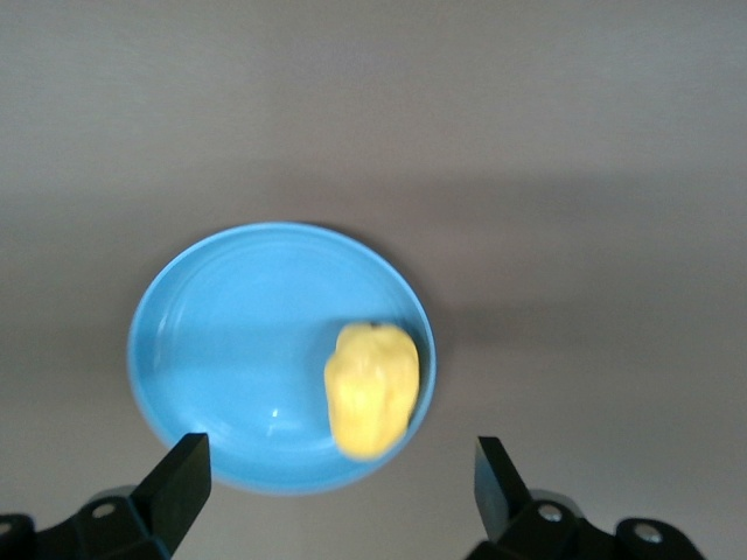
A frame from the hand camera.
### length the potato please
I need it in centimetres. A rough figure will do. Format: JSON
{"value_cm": 9}

